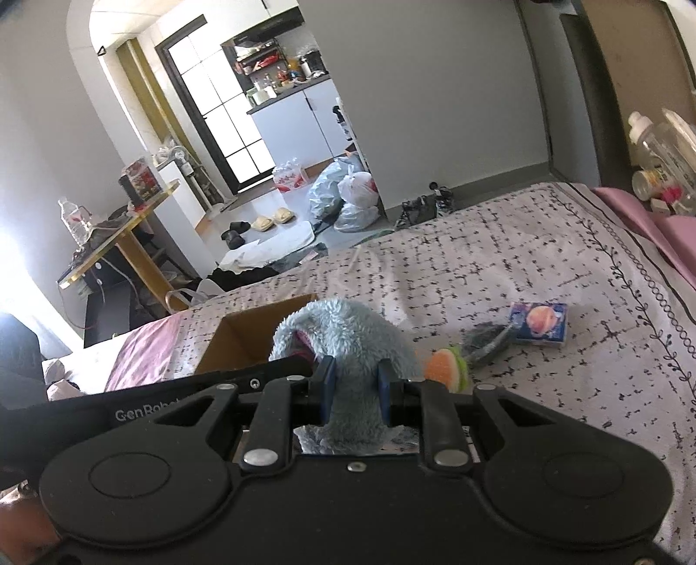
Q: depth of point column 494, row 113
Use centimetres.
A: 125.9 cm.
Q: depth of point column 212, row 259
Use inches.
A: 76.7 in.
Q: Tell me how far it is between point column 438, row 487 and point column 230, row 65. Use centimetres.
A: 331.3 cm.
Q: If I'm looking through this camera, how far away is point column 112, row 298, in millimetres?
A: 1159 mm.
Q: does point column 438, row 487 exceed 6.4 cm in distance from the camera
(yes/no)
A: No.
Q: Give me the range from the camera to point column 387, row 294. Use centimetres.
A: 49.4 cm.
